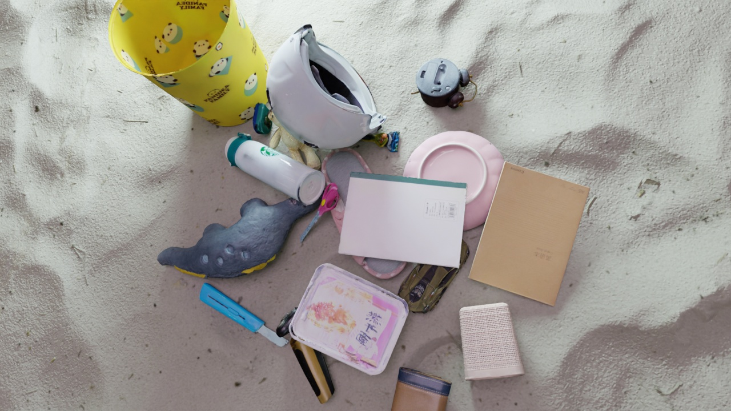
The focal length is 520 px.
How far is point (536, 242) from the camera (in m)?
0.88
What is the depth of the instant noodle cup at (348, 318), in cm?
88.8
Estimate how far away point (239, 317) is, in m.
0.96
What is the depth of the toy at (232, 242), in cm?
98.2
